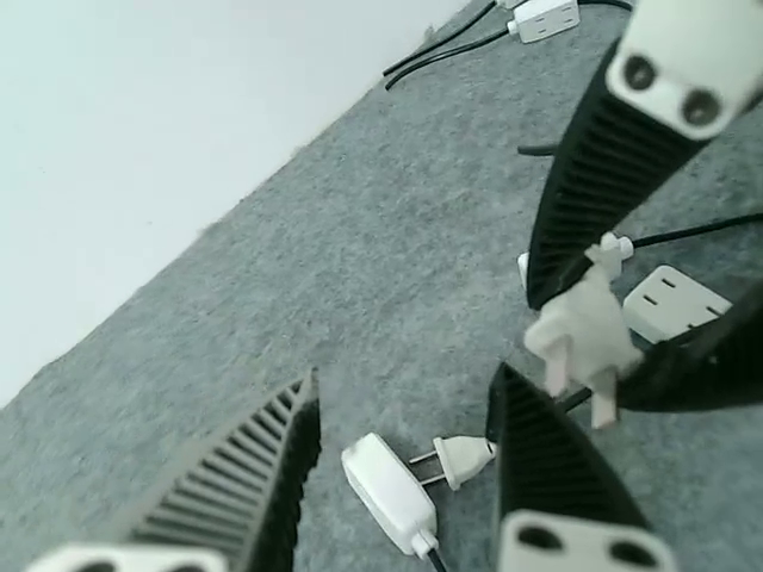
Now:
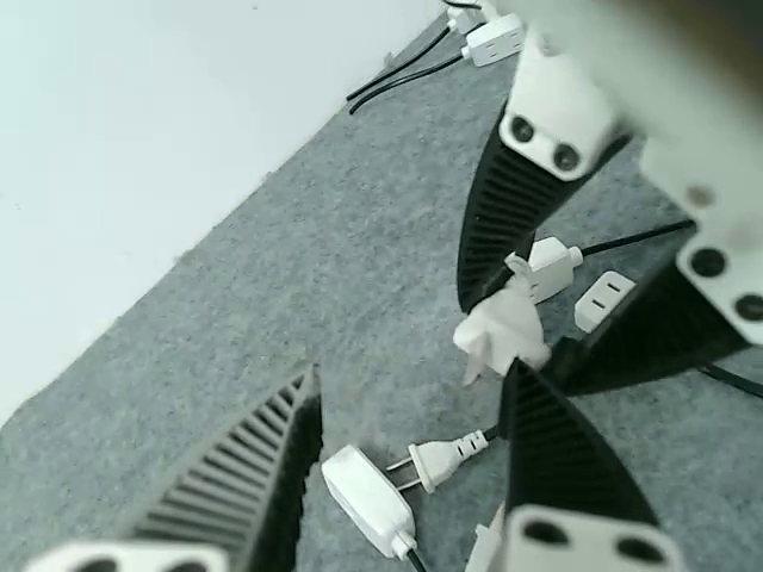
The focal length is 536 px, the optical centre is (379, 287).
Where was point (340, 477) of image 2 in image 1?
[359, 466]
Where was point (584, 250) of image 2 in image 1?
[636, 242]
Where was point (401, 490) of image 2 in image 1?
[424, 484]
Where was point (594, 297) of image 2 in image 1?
[645, 293]
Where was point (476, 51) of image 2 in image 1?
[523, 26]
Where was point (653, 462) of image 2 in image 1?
[702, 476]
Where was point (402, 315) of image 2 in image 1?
[431, 300]
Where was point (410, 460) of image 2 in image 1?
[435, 454]
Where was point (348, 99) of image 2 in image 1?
[385, 74]
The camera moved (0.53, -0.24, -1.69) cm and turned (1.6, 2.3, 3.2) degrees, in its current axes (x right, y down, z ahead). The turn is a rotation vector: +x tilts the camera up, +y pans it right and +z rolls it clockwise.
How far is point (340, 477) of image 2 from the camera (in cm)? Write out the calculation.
Same point in image 1: (359, 466)
Lens distortion: small
With the camera's turn undone = (359, 466) rotated by (-1.6, -2.3, -3.2) degrees = (348, 485)
Shift in x = 348 - 340 = 8 px, too small to triangulate
Depth ≈ 26.0 cm
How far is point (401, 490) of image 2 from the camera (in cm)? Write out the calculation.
Same point in image 1: (424, 484)
Lens distortion: small
With the camera's turn undone = (424, 484) rotated by (-1.6, -2.3, -3.2) degrees = (414, 498)
Shift in x = 414 - 401 = 13 px
Pixels from centre = 414 - 379 = 35 px
Depth = (focal length · move right - pixels from centre · move ahead) / shift = (536 · 0.53 - 35 · (-1.69)) / 13 = (284.08 - (-59.15)) / 13 = 343.23 / 13 = 26.4 cm
